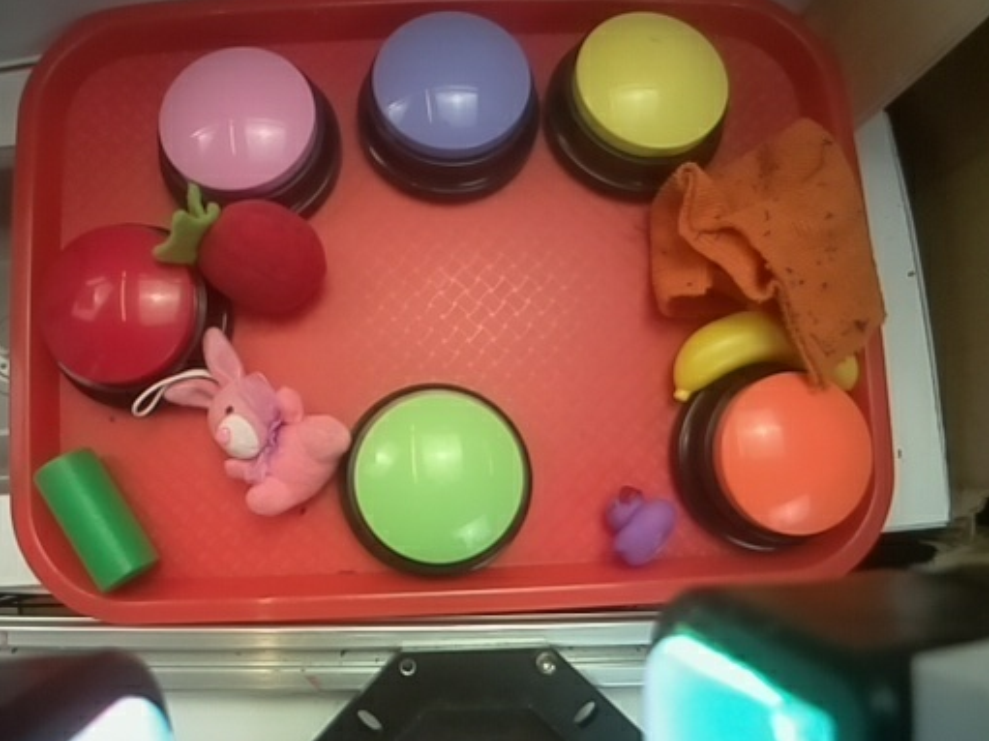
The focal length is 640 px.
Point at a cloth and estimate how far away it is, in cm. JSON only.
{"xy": [779, 229], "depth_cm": 26.0}
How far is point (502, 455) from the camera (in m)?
0.275
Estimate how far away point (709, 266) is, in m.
0.273
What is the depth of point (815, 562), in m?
0.291
